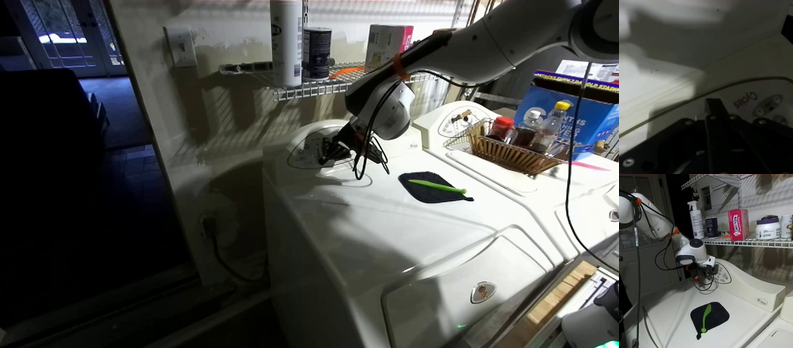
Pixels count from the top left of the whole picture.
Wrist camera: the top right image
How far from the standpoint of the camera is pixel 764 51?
0.246 m

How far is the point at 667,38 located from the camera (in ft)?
0.507

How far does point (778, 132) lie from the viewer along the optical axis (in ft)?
0.377

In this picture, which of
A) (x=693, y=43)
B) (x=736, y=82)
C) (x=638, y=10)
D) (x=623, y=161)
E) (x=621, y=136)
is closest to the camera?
(x=623, y=161)

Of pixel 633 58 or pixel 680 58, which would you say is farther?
pixel 680 58

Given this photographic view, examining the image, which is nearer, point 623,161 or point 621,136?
point 623,161

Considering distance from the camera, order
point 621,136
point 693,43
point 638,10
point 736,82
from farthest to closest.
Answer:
point 736,82 > point 693,43 > point 621,136 > point 638,10

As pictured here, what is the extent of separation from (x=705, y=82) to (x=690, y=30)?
0.061 meters

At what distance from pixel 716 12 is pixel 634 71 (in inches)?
3.81

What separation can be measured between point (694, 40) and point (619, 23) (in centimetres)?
7.6

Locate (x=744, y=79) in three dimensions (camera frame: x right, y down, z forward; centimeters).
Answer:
(4.4, -0.9, 21.4)

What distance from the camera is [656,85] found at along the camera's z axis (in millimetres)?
177

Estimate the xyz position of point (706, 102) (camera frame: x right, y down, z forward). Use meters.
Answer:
(0.000, 0.014, 0.161)

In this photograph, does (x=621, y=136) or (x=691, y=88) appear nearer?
(x=621, y=136)

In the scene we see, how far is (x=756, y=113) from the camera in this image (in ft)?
0.643

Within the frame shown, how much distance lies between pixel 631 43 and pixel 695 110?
8.9cm

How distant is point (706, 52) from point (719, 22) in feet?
0.109

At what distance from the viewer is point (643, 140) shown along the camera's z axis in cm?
15.5

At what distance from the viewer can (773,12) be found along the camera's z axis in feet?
0.772

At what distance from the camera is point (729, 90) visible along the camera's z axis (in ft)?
0.660

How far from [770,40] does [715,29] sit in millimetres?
106

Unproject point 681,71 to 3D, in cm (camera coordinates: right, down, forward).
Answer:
(-2.6, -1.7, 19.0)

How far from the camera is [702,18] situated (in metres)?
0.169
